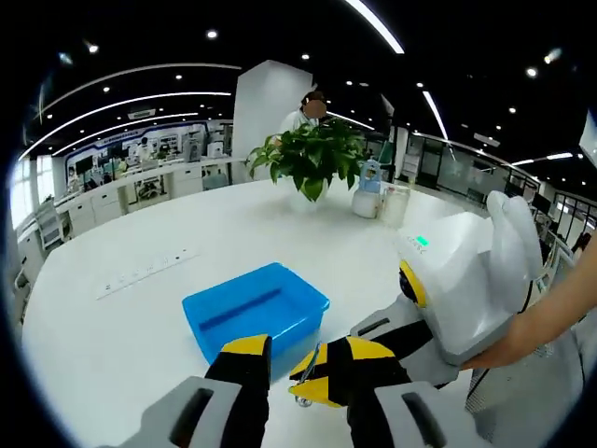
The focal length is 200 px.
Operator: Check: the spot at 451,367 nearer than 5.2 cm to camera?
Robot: No
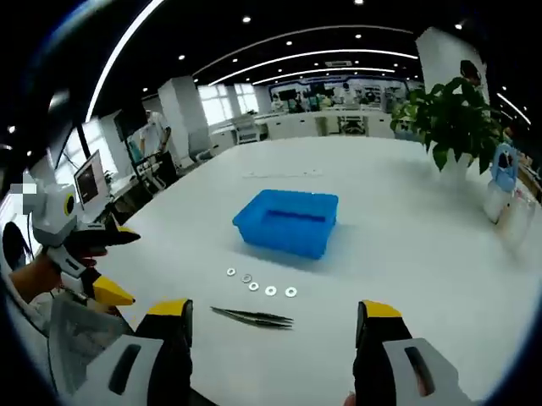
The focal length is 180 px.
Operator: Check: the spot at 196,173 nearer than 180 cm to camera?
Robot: Yes
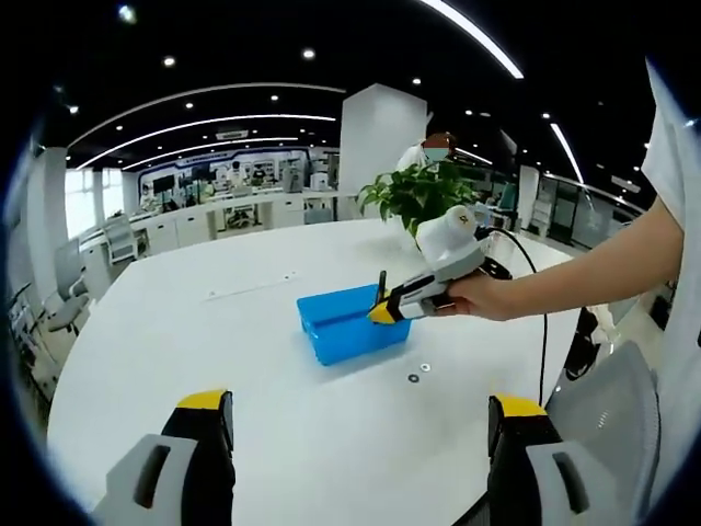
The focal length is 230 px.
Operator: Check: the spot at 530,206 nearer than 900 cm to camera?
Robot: Yes
